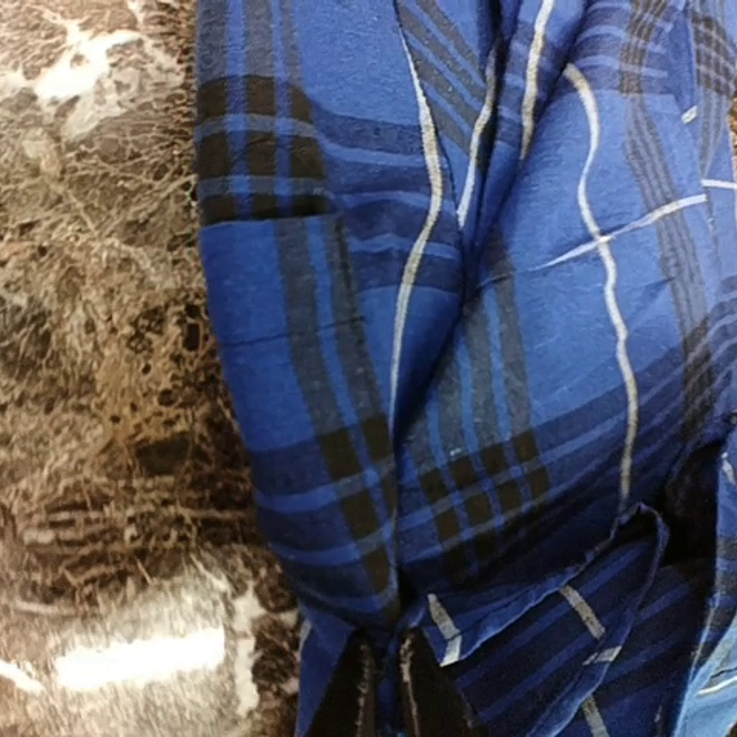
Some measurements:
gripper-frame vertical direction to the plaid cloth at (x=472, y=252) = up
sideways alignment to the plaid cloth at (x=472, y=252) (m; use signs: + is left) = -0.020
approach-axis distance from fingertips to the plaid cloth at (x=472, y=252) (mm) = 59
